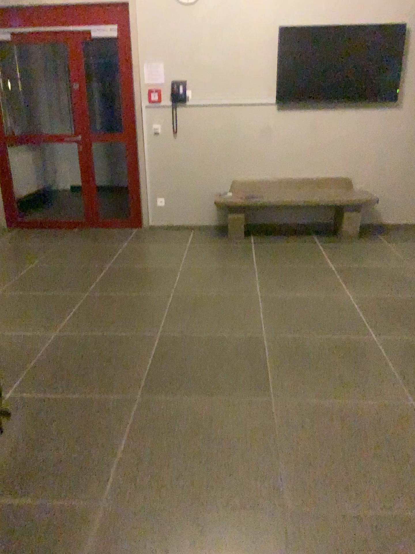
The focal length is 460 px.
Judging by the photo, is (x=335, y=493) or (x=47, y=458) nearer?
(x=335, y=493)

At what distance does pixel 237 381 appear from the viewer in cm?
247

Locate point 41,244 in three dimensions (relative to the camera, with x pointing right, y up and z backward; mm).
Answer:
(-1737, 276, -4820)

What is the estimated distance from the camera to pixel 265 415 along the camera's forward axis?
2184 mm

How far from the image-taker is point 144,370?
259cm

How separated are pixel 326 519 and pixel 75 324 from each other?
2054 mm

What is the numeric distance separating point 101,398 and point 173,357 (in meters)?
0.53

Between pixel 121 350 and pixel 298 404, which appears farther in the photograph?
pixel 121 350

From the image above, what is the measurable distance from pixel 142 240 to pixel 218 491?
3447 mm

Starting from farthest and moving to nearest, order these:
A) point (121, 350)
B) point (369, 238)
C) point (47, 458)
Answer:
point (369, 238)
point (121, 350)
point (47, 458)

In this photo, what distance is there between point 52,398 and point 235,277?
1.96 meters

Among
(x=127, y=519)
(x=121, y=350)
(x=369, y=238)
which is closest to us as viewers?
(x=127, y=519)

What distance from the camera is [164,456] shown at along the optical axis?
1.94 metres

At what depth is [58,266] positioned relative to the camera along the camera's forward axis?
4211 mm

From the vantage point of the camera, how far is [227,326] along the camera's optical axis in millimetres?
3068

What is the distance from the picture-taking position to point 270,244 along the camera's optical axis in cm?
470

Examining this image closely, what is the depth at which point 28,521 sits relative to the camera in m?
1.66

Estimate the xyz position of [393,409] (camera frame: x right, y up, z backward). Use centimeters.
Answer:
(90, -67, -222)

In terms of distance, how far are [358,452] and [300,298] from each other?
1612mm

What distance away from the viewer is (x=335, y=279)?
12.5 ft

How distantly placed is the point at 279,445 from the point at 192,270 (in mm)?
2239

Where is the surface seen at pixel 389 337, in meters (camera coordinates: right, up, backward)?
(1.14, -0.42, -2.87)
